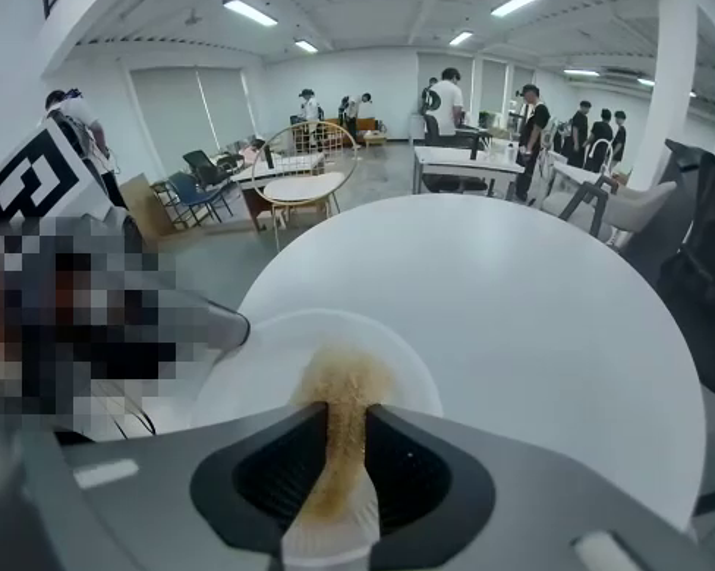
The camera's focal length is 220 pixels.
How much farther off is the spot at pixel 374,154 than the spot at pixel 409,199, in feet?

13.0 feet

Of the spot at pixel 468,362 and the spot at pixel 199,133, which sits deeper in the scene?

The spot at pixel 199,133

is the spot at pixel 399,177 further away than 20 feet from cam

Nope

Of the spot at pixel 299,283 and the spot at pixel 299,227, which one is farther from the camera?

The spot at pixel 299,227

